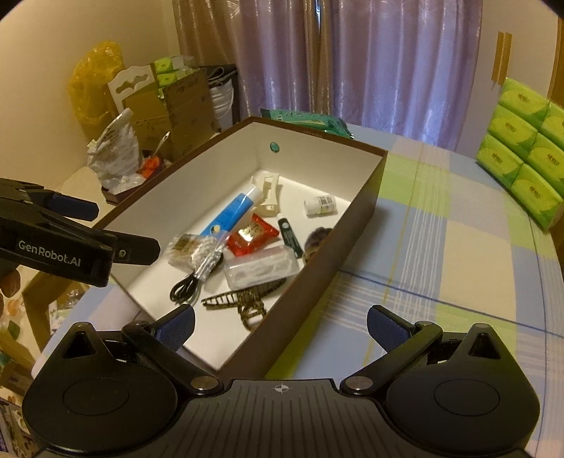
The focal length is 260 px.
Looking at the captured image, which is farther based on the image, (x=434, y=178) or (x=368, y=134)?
(x=368, y=134)

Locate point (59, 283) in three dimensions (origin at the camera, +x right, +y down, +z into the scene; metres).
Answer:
(-0.705, 0.135, 0.622)

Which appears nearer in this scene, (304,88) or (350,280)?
(350,280)

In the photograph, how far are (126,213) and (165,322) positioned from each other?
25.7 cm

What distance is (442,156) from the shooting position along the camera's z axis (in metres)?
0.522

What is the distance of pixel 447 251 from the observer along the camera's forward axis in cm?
34.3

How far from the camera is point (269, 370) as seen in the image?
25.7cm

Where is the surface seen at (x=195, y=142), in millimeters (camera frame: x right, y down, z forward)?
(-413, -496, 1214)

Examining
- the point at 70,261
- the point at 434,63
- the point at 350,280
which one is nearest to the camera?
the point at 70,261

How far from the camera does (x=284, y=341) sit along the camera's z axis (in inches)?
10.09

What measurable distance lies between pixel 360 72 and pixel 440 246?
1156 millimetres

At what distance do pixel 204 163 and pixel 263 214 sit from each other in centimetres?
12.4

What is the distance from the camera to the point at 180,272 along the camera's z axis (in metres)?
0.349

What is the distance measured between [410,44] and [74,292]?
5.493ft

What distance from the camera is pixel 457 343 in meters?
0.076

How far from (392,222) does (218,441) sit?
406mm

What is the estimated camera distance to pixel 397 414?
4.4 cm

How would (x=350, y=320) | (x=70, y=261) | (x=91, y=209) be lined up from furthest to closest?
(x=350, y=320), (x=91, y=209), (x=70, y=261)

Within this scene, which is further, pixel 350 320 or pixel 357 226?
pixel 357 226

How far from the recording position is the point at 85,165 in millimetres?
1229

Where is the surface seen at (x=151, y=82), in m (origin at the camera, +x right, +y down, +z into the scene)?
(-0.696, -0.867, 1.127)

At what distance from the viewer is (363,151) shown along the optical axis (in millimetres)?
350

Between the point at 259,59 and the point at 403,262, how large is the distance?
1.436 m
